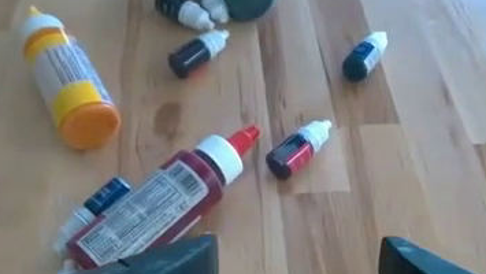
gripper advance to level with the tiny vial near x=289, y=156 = 5.9 inches.
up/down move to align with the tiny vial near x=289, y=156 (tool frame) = Down 1.0 inches.
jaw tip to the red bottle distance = 4.9 inches.
